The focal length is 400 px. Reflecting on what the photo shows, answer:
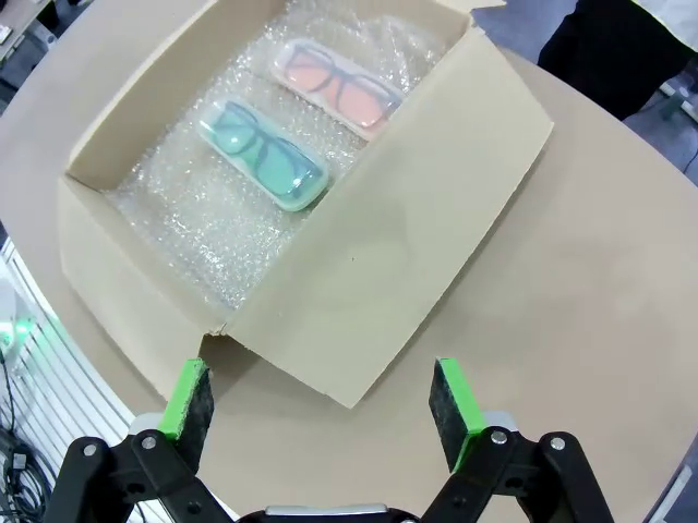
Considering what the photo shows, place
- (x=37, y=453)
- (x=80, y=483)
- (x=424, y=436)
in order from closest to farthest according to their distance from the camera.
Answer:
(x=80, y=483)
(x=424, y=436)
(x=37, y=453)

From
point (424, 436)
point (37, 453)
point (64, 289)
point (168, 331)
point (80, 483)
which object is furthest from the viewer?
point (37, 453)

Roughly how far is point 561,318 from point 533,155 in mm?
158

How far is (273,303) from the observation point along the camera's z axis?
0.917 feet

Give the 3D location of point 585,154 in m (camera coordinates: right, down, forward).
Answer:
(0.255, -0.125, 0.360)

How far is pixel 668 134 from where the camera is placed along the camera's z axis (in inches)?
46.36

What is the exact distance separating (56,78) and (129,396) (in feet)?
1.89

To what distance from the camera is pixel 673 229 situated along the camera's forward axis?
1.086 feet

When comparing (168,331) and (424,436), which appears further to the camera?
(424,436)

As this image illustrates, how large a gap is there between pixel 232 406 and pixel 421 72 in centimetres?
39.1

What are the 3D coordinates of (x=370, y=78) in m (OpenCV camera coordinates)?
(0.021, -0.195, 0.370)

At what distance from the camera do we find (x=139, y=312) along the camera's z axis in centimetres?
30.0

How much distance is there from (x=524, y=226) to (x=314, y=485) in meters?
0.32

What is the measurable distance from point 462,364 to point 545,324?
8.8 cm

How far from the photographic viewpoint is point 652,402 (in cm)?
30.2

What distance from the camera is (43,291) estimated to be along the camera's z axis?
1.375ft

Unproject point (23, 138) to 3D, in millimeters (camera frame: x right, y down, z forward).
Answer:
(-570, -228, 488)

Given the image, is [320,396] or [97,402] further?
[97,402]

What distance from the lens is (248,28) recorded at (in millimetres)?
405

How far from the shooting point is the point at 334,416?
34.6 centimetres

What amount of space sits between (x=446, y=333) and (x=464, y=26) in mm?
293

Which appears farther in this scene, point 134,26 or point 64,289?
point 134,26

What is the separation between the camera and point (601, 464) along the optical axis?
299 millimetres
